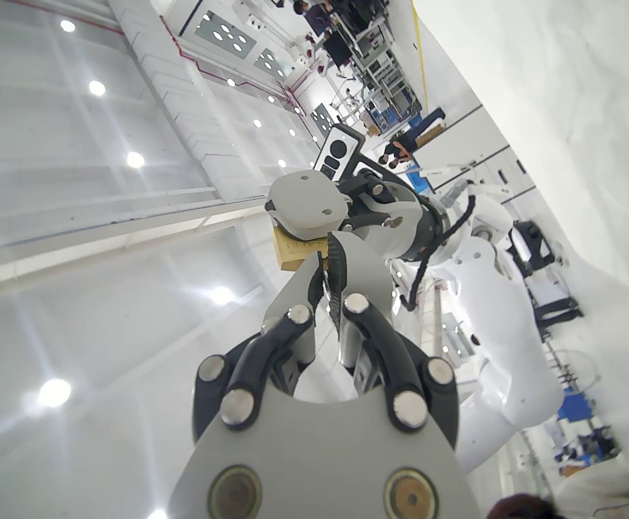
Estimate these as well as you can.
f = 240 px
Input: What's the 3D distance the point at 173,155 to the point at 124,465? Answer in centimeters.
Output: 602.7 centimeters
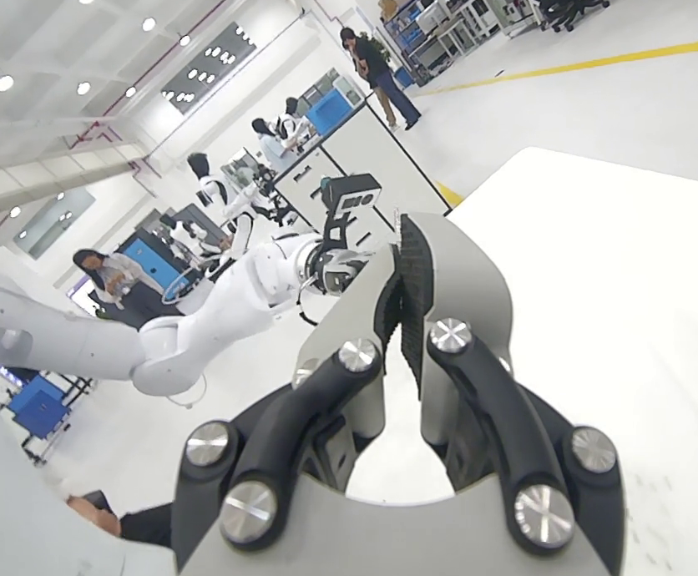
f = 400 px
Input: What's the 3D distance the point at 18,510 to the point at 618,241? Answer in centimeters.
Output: 68.6 centimeters
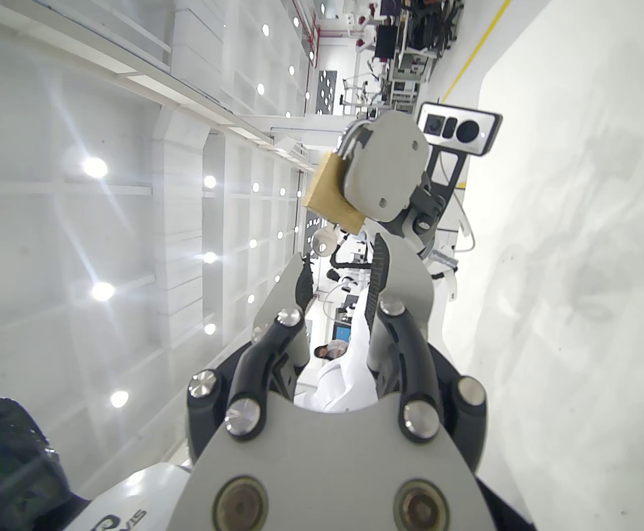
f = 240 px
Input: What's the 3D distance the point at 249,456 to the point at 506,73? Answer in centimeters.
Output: 59.0 centimeters
